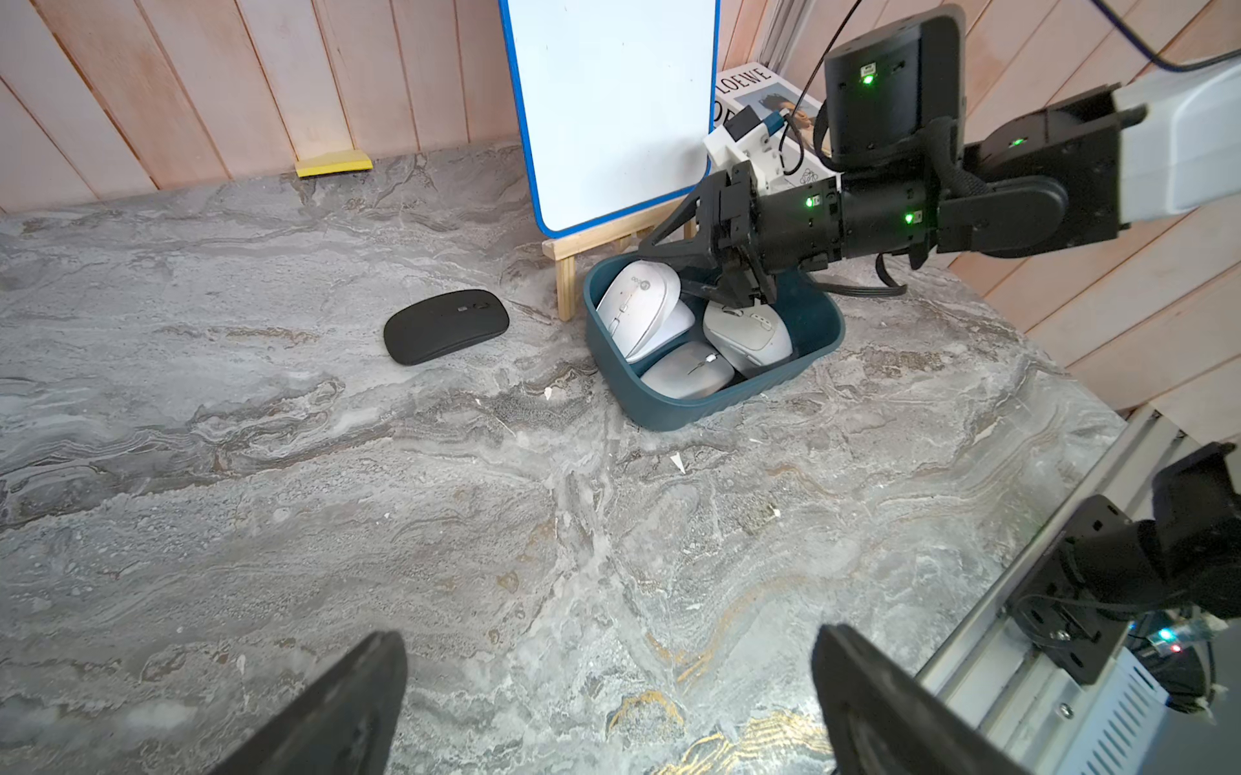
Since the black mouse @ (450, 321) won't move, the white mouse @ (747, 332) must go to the left in the image to meet it.
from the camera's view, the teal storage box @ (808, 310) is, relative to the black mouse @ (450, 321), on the right.
